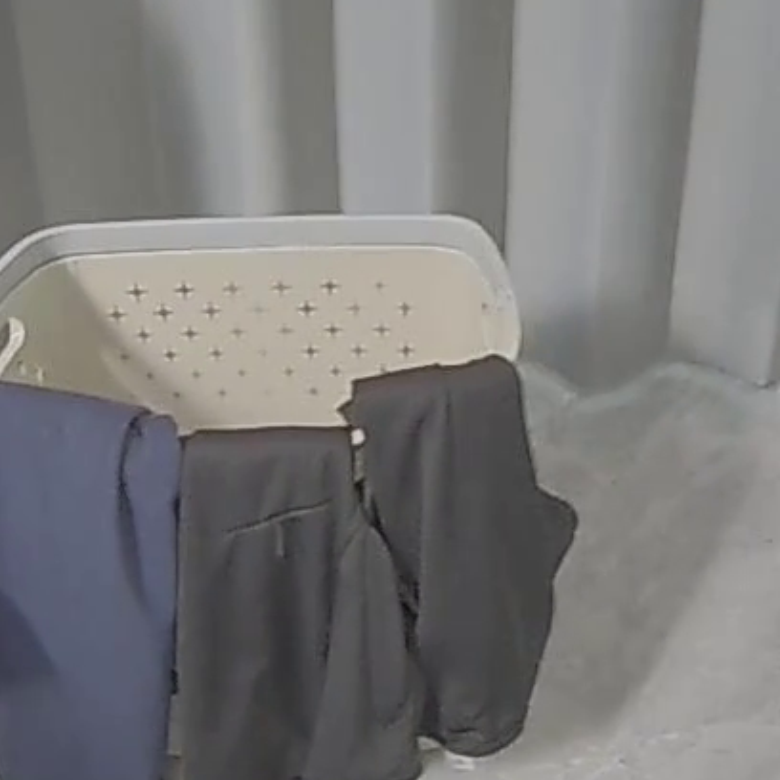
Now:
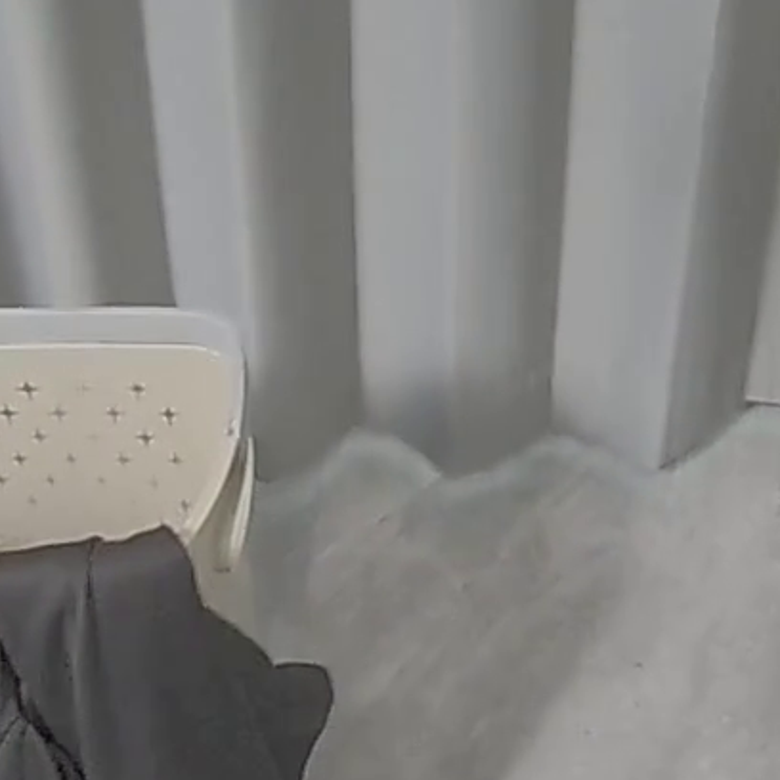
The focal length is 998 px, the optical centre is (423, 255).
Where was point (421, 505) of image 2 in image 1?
[561, 419]
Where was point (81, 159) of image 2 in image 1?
[280, 105]
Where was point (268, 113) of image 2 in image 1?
[452, 66]
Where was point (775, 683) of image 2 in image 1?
out of view
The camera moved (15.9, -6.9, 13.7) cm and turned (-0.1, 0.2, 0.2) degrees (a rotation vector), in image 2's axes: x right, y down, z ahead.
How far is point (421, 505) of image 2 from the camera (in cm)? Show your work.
Match in image 1: (561, 419)
Lens distortion: small
Corrected for the turn = (561, 419) rotated by (0.1, -0.2, -0.2) degrees = (558, 417)
Shift in x = 558 − 421 = 137 px
Pixels from centre = 558 − 423 = 135 px
Depth = (focal length × move right − pixels from centre × move ahead) / shift = (998 × 15.9 − 135 × 13.7) / 137 = (15868.2 − 1849.5) / 137 = 14018.7 / 137 = 102.3 cm
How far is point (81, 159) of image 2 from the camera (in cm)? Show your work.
Match in image 1: (280, 105)
Lens distortion: too large to triangulate
Estimated depth ≈ 87.4 cm
